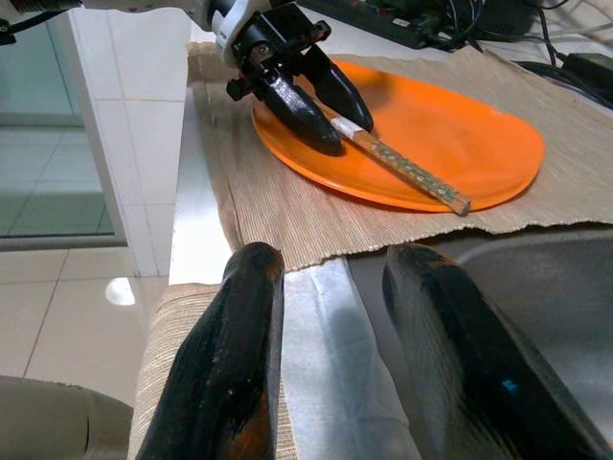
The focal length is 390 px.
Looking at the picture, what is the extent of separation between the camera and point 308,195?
233 mm

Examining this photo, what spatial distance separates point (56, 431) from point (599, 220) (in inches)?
18.12

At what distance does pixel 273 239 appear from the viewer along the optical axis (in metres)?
0.199

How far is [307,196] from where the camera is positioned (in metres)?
0.232

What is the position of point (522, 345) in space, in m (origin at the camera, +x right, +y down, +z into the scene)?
(0.035, 0.019, 0.061)

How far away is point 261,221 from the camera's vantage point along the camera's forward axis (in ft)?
0.689

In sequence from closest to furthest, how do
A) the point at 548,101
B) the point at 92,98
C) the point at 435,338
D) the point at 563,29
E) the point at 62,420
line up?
the point at 435,338, the point at 62,420, the point at 548,101, the point at 563,29, the point at 92,98

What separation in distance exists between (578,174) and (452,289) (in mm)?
298

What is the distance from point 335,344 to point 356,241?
0.205 ft

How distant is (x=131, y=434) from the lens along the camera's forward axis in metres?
0.136

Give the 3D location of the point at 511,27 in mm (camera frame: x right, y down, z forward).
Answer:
(331, -318, 613)

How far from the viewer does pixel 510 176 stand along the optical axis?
27.3cm

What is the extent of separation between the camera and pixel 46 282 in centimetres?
106.6

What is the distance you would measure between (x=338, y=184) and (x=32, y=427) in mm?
326

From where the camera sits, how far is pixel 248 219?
211 mm

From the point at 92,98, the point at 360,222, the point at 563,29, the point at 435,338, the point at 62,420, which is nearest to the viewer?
the point at 435,338

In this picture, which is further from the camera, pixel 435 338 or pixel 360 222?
pixel 360 222

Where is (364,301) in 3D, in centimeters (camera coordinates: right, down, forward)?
(2.7, 3.5, 17.8)

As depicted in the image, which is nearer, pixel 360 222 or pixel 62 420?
pixel 360 222

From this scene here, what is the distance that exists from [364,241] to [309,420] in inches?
3.81

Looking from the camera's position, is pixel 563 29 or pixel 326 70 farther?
pixel 563 29

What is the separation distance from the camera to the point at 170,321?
0.162 metres

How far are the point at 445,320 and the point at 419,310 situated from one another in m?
0.011
